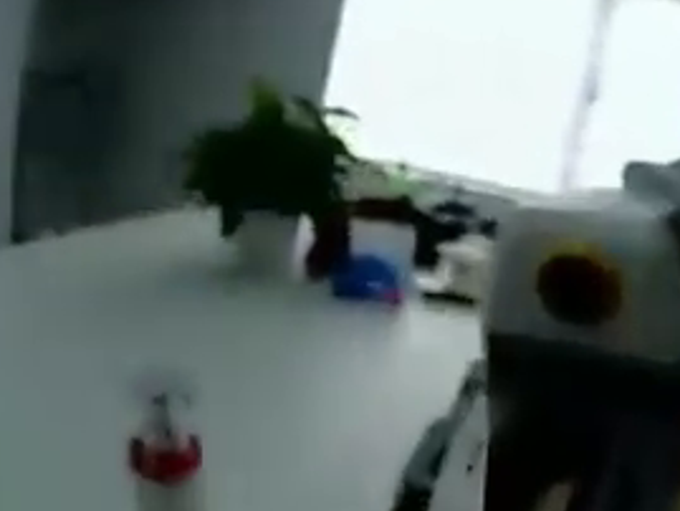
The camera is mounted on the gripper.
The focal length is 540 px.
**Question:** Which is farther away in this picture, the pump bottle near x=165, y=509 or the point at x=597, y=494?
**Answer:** The pump bottle near x=165, y=509.

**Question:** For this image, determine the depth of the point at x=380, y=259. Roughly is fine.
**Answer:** 989mm.

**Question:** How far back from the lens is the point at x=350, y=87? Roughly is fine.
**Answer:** 2408mm.

